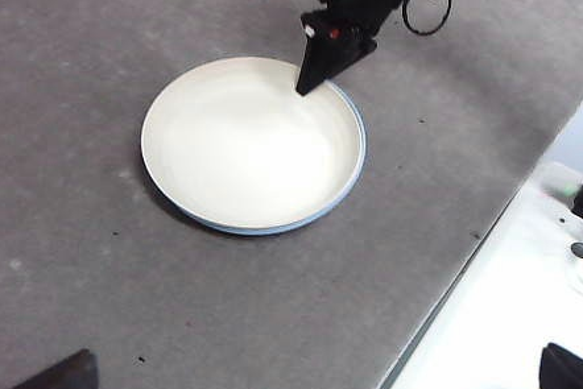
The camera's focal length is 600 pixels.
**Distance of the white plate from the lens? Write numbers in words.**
twenty-four inches

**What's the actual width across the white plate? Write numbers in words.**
eight inches

